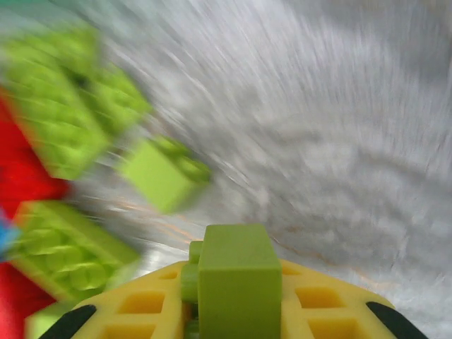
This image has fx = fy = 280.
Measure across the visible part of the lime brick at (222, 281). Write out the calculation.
True size ≈ 2.5 cm
Edges: (181, 281), (281, 281)
Apparent size = 281 − 181 = 100 px
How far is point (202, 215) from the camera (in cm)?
14.6
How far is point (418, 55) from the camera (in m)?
0.126
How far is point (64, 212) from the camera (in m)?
0.147
